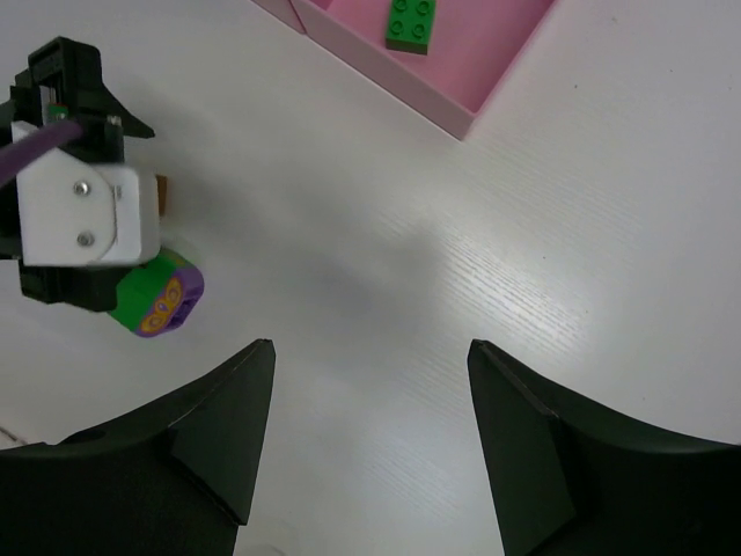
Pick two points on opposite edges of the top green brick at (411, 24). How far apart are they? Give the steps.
Real size ~ 3.1 cm
Edge pixels: (389, 21), (431, 28)
Apparent size = sqrt((431 - 389)**2 + (28 - 21)**2) = 43 px
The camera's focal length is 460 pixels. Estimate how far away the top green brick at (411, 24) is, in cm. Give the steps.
Depth = focal length * real size / apparent size = 460 * 3.1 / 43 = 33.2 cm
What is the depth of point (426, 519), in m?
0.379
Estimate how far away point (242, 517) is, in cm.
11.3
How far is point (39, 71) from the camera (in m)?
0.224
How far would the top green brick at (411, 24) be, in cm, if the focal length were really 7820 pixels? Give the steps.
Depth = focal length * real size / apparent size = 7820 * 3.1 / 43 = 563.8 cm
